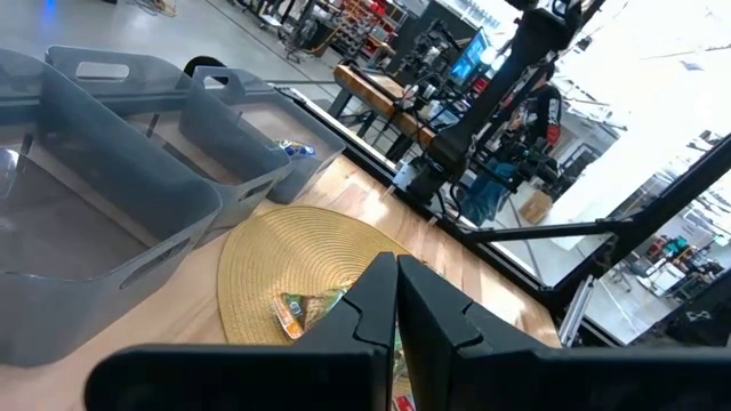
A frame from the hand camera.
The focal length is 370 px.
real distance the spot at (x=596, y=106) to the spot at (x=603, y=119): 6 inches
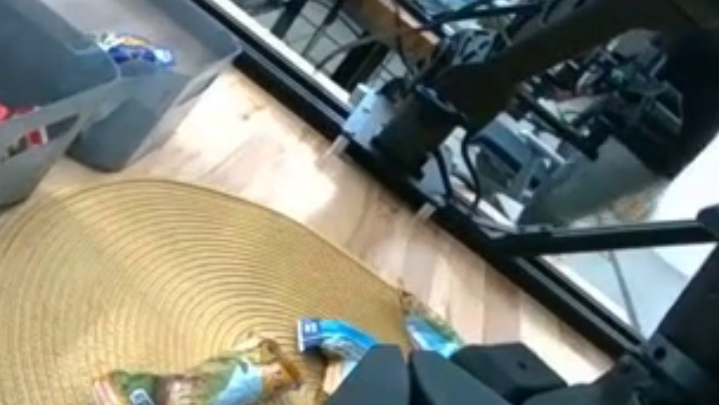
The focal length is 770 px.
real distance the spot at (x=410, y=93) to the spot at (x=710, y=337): 20 inches
